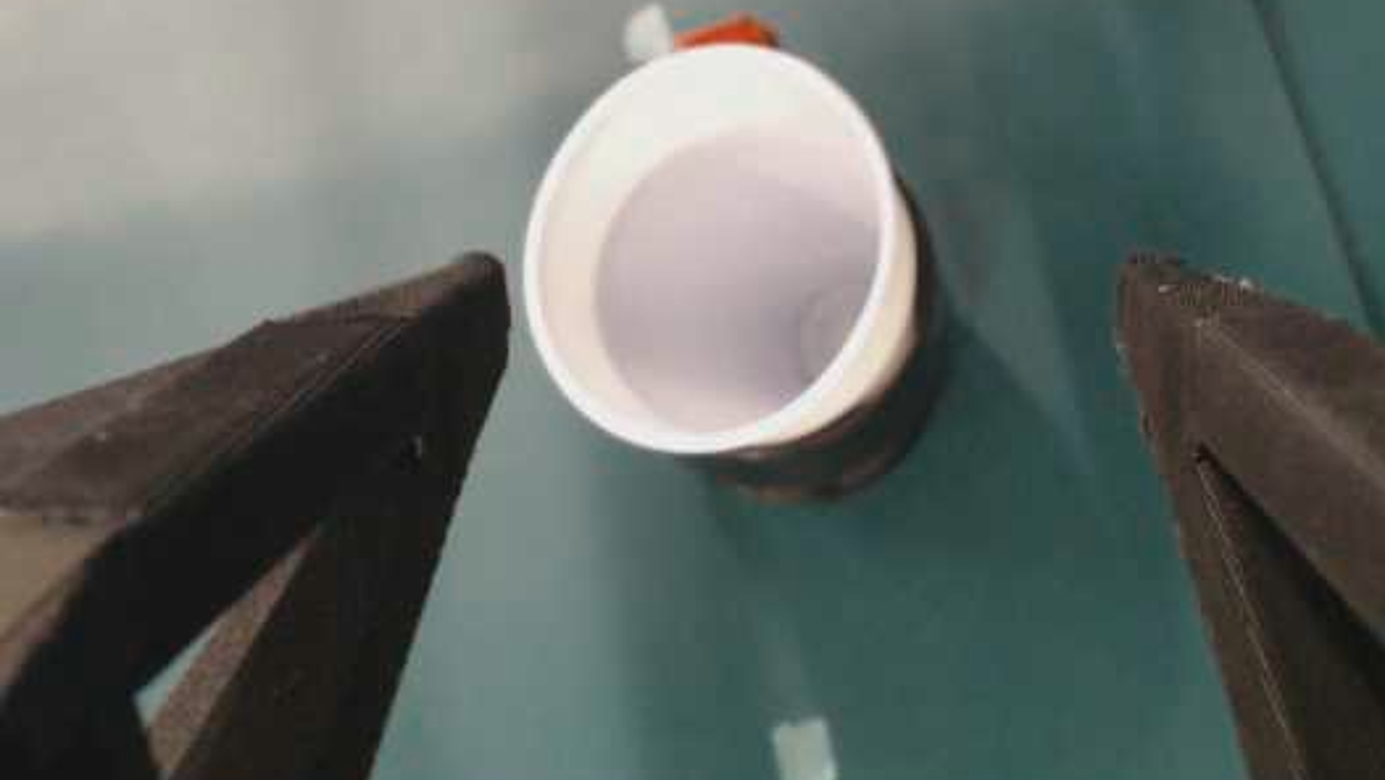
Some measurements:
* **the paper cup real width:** 8.2 cm
